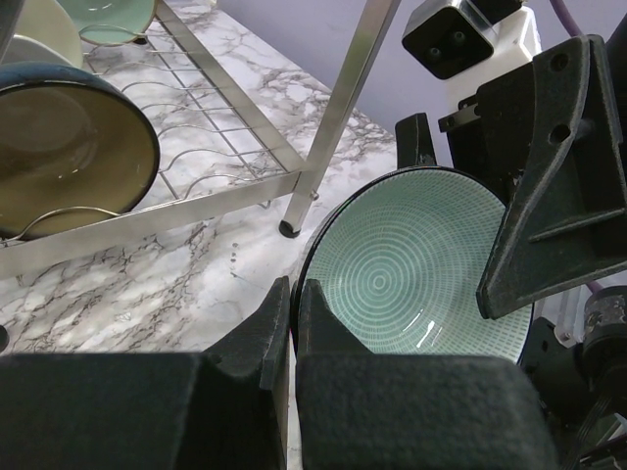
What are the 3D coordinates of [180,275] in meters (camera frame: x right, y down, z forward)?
(-0.119, 0.032, 0.337)

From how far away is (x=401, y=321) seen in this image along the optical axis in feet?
0.557

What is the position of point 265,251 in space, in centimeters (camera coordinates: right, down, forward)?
(-5.1, 1.1, 38.8)

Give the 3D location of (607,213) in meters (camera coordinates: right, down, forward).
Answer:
(0.118, -0.010, 0.153)

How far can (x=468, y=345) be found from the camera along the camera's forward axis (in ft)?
0.561

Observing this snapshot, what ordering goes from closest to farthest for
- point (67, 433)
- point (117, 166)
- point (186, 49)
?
point (67, 433)
point (117, 166)
point (186, 49)

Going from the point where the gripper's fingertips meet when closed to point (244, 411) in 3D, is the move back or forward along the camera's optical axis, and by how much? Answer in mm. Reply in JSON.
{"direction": "back", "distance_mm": 98}

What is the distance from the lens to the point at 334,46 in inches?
25.60

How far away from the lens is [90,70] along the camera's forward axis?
46.8 centimetres

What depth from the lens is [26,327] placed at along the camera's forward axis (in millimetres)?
268

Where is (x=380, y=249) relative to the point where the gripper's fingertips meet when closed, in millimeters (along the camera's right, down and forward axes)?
(33, -15, 12)

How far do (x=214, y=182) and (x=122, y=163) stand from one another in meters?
0.140

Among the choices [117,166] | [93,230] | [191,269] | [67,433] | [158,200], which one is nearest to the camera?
[67,433]

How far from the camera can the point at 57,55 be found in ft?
0.871

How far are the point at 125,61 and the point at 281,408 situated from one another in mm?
557

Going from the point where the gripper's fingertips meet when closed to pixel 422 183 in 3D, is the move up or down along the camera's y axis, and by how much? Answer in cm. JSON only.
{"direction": "up", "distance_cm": 4.1}

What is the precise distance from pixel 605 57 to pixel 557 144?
0.042m

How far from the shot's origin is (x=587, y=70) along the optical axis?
0.155 metres

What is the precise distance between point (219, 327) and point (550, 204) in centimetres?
25.6

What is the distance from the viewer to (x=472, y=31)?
20.8 centimetres

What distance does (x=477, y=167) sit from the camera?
9.15 inches

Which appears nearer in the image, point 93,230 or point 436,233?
point 436,233

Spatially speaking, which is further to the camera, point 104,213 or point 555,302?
point 555,302

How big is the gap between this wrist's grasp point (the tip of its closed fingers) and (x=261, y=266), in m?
0.229

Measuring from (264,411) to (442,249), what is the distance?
124mm

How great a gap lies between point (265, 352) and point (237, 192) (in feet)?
0.852

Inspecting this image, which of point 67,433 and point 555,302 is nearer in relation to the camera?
point 67,433
